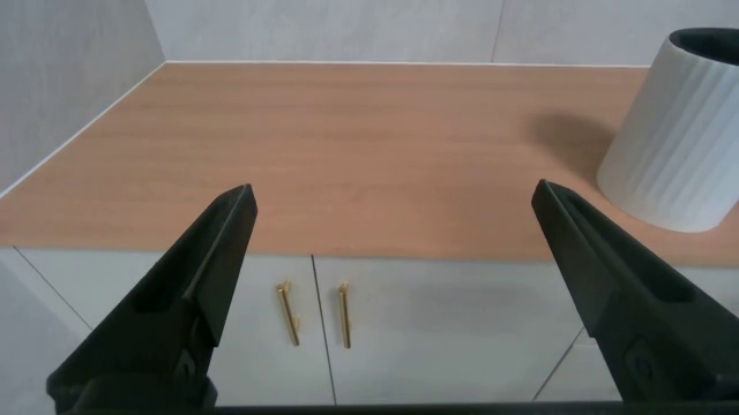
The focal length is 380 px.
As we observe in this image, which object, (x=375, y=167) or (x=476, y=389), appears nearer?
(x=375, y=167)

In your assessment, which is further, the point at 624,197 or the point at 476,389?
the point at 476,389

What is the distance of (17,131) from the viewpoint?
1.801ft

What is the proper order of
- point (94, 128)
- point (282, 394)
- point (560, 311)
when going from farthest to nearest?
1. point (282, 394)
2. point (94, 128)
3. point (560, 311)

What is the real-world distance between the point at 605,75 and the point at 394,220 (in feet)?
2.42

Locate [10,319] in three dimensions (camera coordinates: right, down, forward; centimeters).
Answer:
(-50.1, 15.2, 52.0)

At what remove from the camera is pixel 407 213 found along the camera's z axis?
48.3 centimetres

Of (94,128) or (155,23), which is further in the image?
(155,23)

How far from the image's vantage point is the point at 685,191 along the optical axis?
0.44m

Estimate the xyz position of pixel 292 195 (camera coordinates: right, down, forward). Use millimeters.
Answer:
(-101, -23, 510)

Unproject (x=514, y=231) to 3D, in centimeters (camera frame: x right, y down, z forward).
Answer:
(18.2, 2.3, 46.1)

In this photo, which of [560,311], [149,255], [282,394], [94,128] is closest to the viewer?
[149,255]

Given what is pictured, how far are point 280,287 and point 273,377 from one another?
0.34m

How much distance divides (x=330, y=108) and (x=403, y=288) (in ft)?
1.27

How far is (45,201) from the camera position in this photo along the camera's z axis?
0.50 metres

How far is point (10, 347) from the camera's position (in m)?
0.52

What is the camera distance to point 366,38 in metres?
0.87

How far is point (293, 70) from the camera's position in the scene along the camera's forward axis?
87.0 cm

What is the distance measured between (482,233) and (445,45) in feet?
1.94

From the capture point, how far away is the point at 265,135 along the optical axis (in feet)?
2.08

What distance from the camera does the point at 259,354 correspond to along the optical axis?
0.67 meters

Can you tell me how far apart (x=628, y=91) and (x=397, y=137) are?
0.56 meters

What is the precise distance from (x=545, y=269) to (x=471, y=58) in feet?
2.02
